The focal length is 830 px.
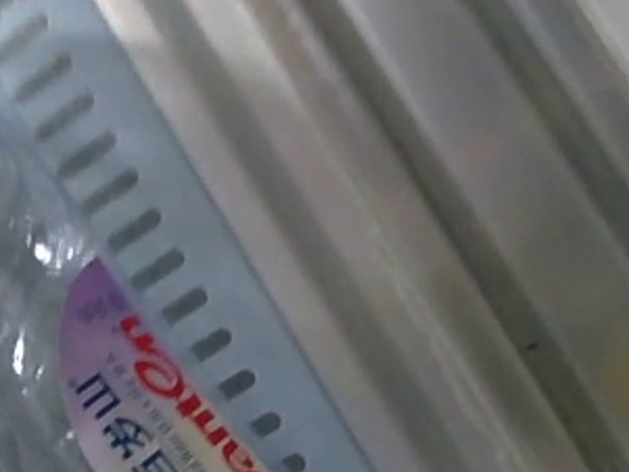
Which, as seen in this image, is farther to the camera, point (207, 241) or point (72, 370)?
point (207, 241)

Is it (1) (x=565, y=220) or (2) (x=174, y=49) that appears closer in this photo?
(1) (x=565, y=220)

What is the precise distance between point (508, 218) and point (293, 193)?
0.048 meters

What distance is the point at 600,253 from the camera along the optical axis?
0.169m

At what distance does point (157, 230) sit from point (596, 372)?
0.104 m

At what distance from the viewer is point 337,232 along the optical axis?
183 mm

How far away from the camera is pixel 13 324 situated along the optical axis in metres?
0.140

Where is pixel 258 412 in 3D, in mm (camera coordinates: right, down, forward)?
(-13, 41, 189)

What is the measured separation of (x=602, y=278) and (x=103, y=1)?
130mm

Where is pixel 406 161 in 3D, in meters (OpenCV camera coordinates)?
(0.020, -0.016, 0.179)

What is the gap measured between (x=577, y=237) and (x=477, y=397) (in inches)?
1.58

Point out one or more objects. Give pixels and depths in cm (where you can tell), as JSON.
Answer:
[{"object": "crushed clear plastic bottle", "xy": [17, 362]}, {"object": "grey slotted metal rail", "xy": [82, 113], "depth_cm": 19.9}]

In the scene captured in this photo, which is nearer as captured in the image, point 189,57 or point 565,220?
point 565,220

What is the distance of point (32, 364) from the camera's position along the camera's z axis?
13.9 centimetres

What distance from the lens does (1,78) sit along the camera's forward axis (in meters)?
0.204

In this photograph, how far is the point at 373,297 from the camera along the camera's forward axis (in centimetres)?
18.1

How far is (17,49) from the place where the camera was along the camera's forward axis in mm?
203

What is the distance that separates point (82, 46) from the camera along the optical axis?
0.198 metres
